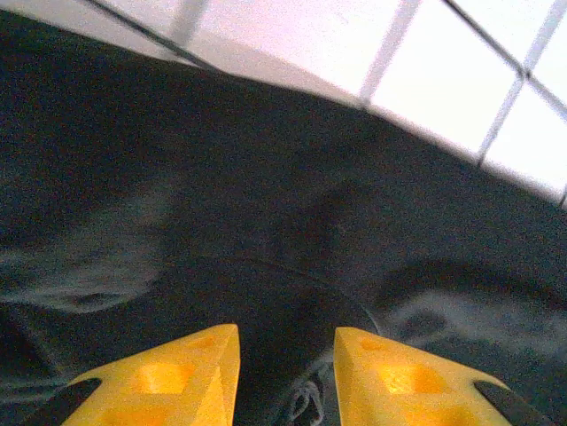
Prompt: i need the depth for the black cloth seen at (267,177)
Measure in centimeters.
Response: 18.7

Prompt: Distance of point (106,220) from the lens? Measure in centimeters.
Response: 15.9

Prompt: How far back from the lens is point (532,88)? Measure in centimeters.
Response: 23.7

